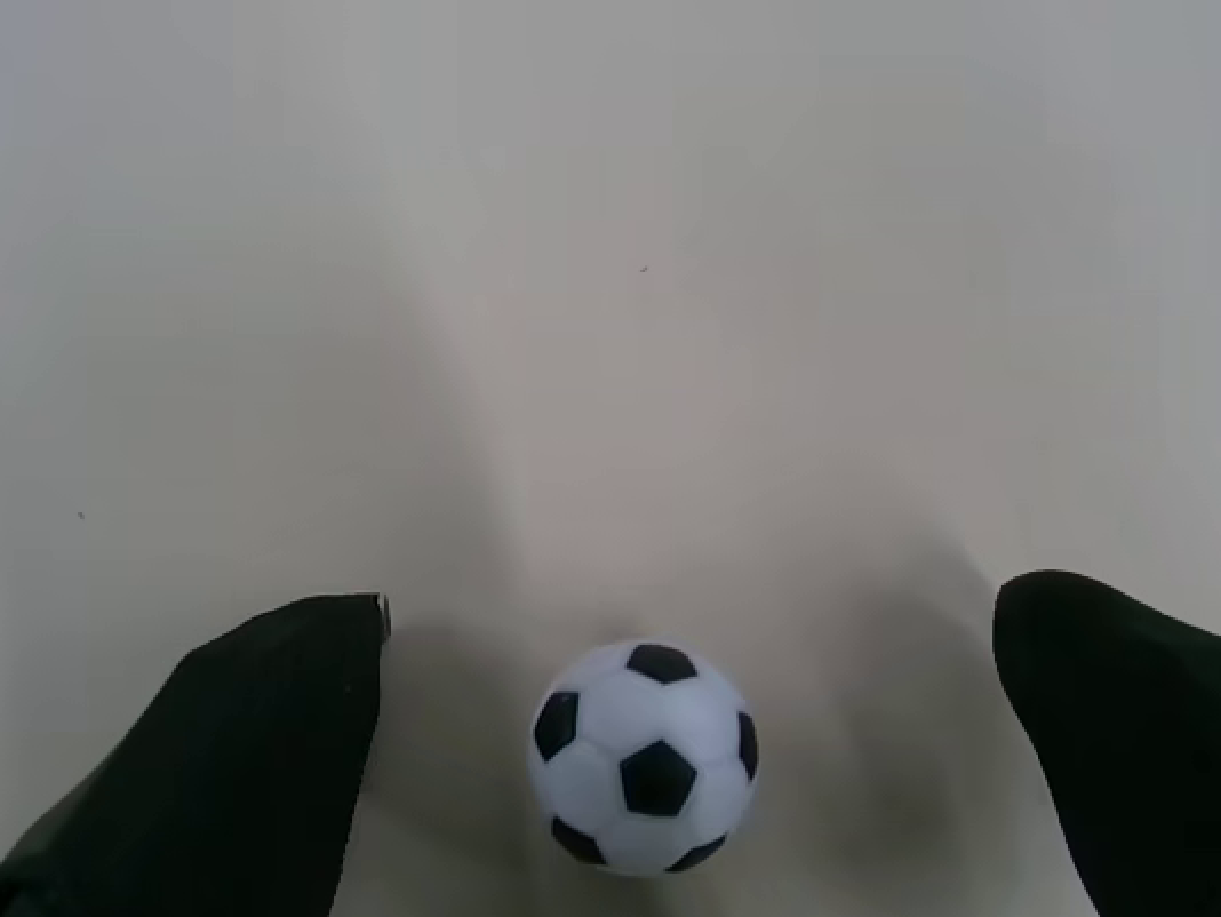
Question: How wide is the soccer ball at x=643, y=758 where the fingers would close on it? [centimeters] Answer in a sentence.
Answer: Measured across, the soccer ball at x=643, y=758 comes to 2.1cm.

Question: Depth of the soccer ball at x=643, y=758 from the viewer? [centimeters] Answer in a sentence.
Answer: The estimated depth of the soccer ball at x=643, y=758 from the camera is 7.9cm.

